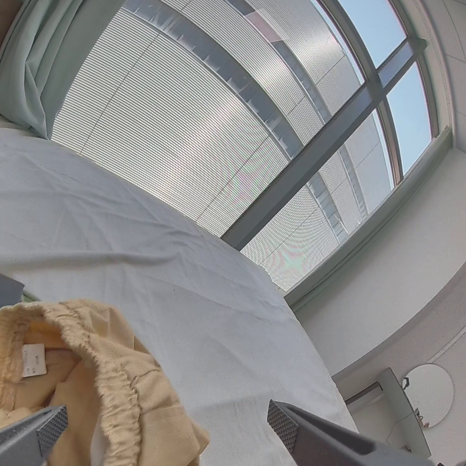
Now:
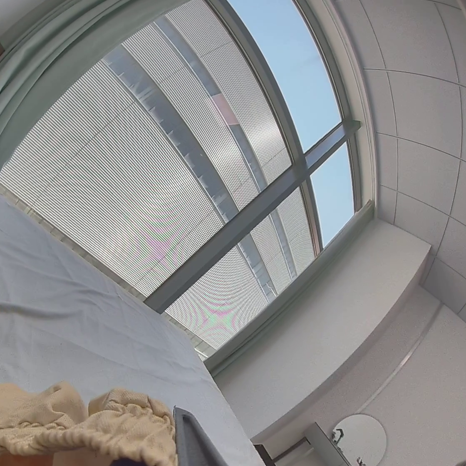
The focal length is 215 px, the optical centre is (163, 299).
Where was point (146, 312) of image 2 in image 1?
[228, 250]
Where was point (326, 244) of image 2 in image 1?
[406, 173]
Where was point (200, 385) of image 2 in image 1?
[290, 325]
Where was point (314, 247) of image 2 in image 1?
[394, 175]
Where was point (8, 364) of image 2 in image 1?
[135, 320]
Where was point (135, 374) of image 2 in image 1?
[240, 316]
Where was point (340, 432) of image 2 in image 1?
[406, 381]
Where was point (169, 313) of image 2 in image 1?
[244, 254]
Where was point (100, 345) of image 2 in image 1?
[205, 288]
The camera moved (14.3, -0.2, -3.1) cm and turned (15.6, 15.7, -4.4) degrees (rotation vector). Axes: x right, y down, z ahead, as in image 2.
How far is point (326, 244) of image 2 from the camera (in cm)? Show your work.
Match in image 1: (406, 173)
Lens distortion: too large to triangulate
Estimated depth: about 199.8 cm
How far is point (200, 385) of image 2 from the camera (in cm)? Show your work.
Match in image 1: (290, 325)
Lens distortion: too large to triangulate
Estimated depth: about 111.5 cm
